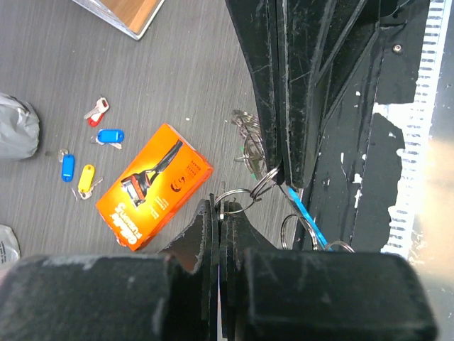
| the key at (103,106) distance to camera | 47 cm. |
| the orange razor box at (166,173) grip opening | 10 cm. |
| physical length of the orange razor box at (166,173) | 18 cm. |
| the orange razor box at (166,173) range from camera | 41 cm. |
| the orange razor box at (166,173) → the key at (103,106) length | 17 cm. |
